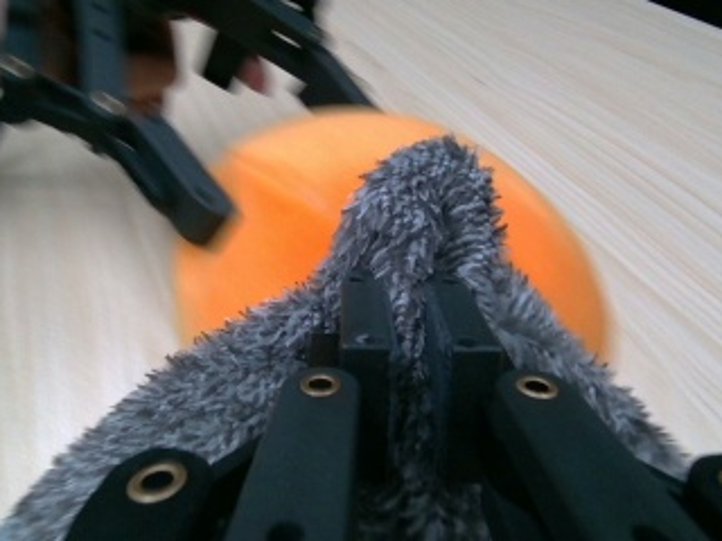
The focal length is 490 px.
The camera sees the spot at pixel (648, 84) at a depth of 37.7 cm.
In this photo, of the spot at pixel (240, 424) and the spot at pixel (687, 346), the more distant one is the spot at pixel (687, 346).
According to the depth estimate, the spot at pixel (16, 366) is 20.1 cm from the camera.
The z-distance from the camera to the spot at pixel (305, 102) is 19.9 cm.
